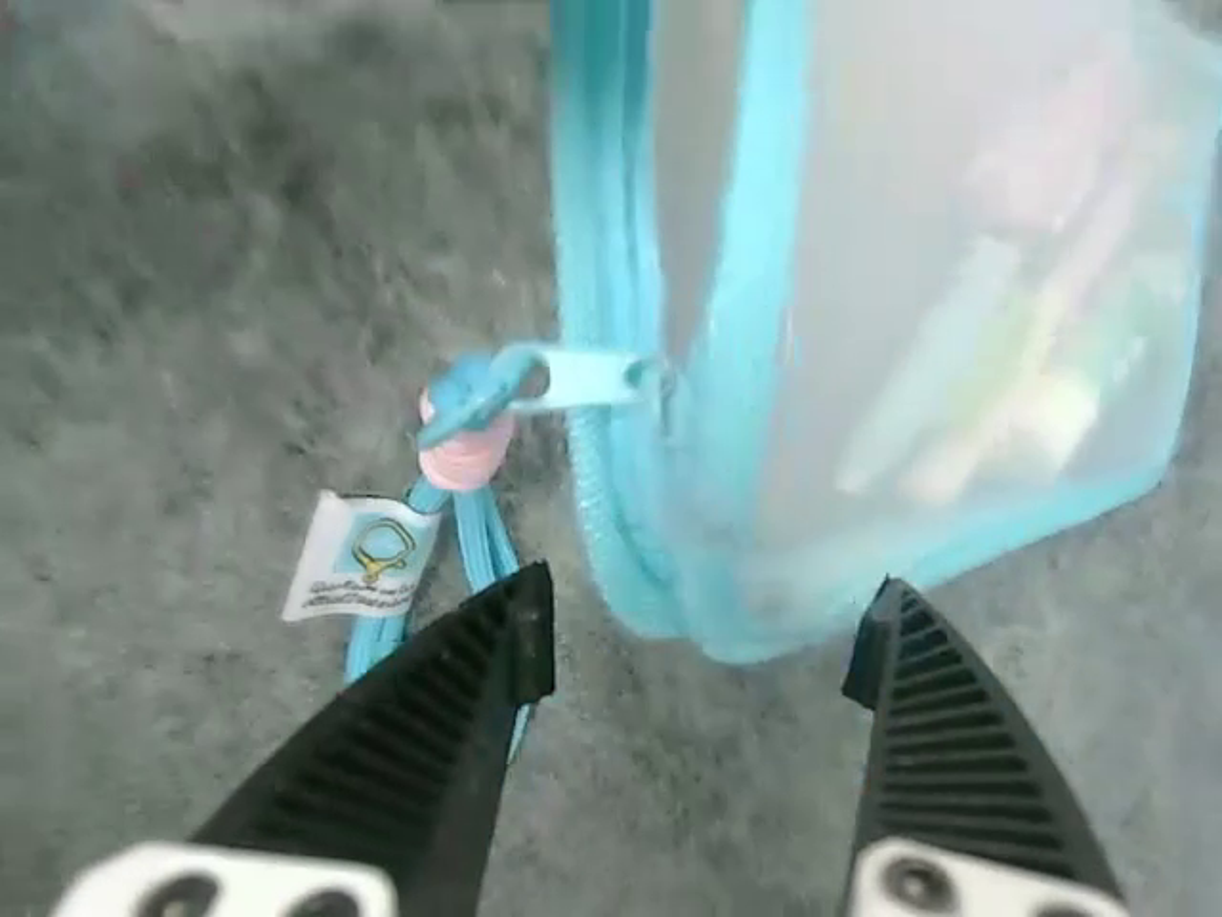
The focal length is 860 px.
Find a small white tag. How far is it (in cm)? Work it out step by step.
Position in the image: (367, 549)
Edge pixels: (346, 613), (383, 499)
Apparent span = sqrt((383 - 346)^2 + (613 - 499)^2) = 120 px
Physical span: about 2.6 cm
Distance = focal length * physical span / apparent span = 860 * 2.6 / 120 = 18.6 cm
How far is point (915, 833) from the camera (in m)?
0.08
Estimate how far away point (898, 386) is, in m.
0.21
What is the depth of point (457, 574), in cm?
19.4
